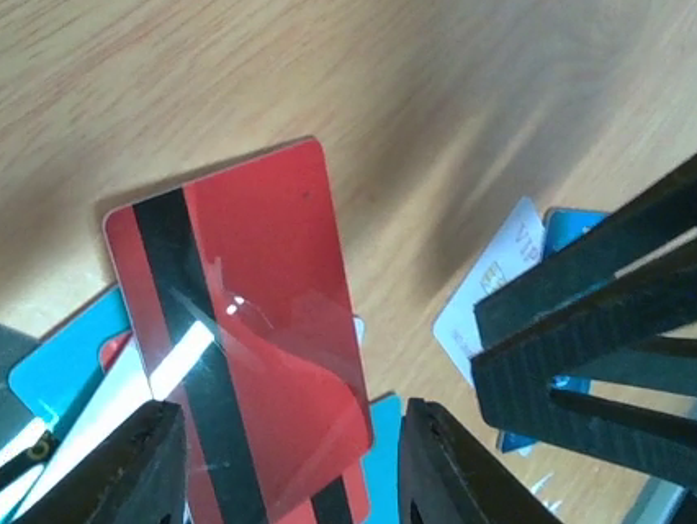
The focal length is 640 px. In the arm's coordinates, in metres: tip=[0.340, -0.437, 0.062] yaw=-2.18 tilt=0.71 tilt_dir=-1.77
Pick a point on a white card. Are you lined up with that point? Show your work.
White card: at (512, 252)
Where the gripper would land if it went straight down: (159, 341)
Gap right in the image ≈ 0.119 m
Gap up in the image ≈ 0.000 m
Image right, in the arm's axes = (cos(yaw), sin(yaw)) = (cos(-2.18), sin(-2.18)) = (-0.572, -0.820)
Image up, in the arm's axes = (-sin(yaw), cos(yaw)) = (0.820, -0.572)
Move = gap right × image right + gap up × image up = 0.119 × (-0.572, -0.820) + 0.000 × (0.820, -0.572) = (-0.068, -0.098) m
Goal = tip + move = (0.340, -0.437) + (-0.068, -0.098) = (0.272, -0.535) m
Length of the move = √((-0.068)² + (-0.098)²) = 0.119 m
Lined up (within 0.02 m)? 0.119 ≥ 0.02, so no
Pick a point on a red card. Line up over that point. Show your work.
Red card: at (229, 261)
Where the gripper would land if it went straight down: (159, 341)
Gap right in the image ≈ 0.017 m
Gap up in the image ≈ 0.014 m
Image right, in the arm's axes = (cos(yaw), sin(yaw)) = (cos(-2.18), sin(-2.18)) = (-0.572, -0.820)
Image up, in the arm's axes = (-sin(yaw), cos(yaw)) = (0.820, -0.572)
Move = gap right × image right + gap up × image up = 0.017 × (-0.572, -0.820) + 0.014 × (0.820, -0.572) = (0.002, -0.022) m
Goal = tip + move = (0.340, -0.437) + (0.002, -0.022) = (0.342, -0.459) m
Length of the move = √(0.002² + (-0.022)²) = 0.022 m
Lined up before the move (within 0.02 m)? 0.022 ≥ 0.02, so no
